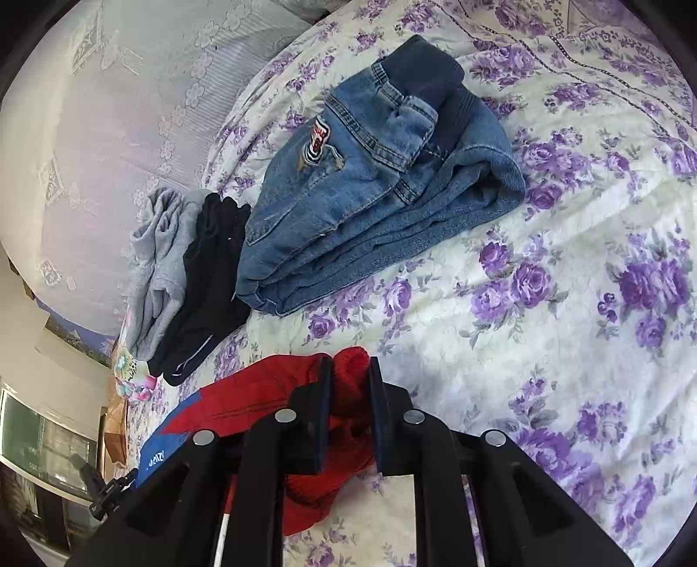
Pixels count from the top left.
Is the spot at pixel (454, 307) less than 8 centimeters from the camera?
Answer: No.
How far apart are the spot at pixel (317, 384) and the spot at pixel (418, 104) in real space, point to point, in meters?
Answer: About 0.14 meters.
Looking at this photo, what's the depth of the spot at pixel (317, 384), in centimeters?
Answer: About 10 centimeters.
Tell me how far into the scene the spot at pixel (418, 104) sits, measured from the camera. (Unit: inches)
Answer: About 4 inches.
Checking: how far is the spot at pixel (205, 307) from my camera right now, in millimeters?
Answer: About 251 millimeters.
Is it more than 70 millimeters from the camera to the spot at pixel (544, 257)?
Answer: Yes.
